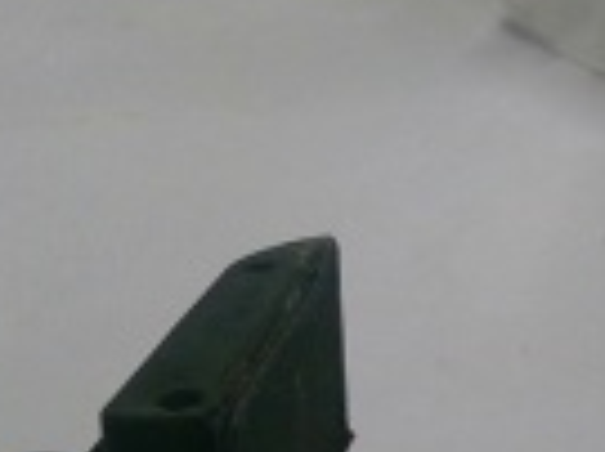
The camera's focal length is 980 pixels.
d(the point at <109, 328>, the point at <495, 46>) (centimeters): 19.3
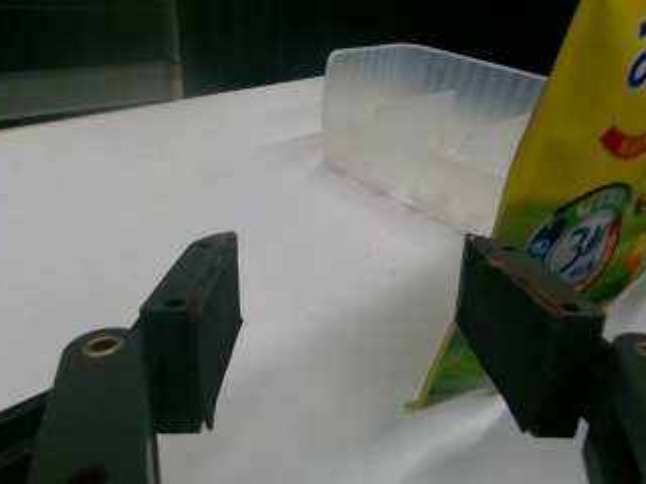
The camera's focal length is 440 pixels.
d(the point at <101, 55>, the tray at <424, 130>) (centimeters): 160.4
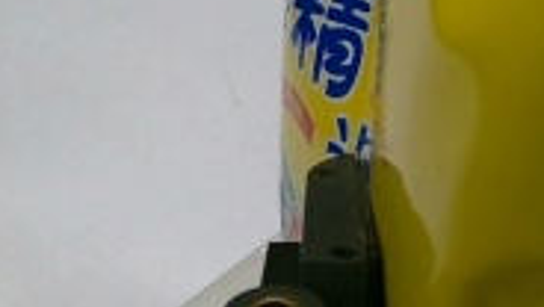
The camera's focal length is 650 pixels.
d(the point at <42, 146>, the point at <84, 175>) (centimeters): 4.3
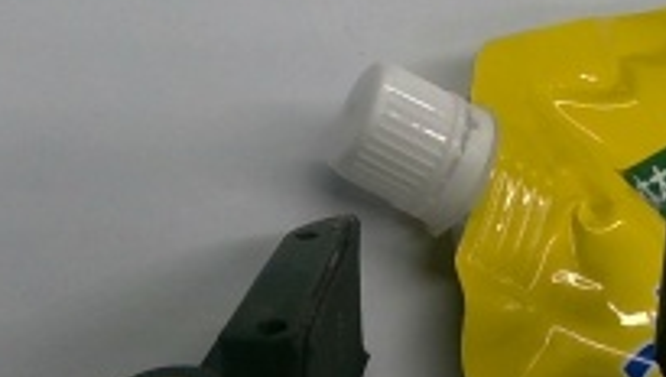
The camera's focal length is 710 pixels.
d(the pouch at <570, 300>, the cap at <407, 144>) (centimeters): 3.7
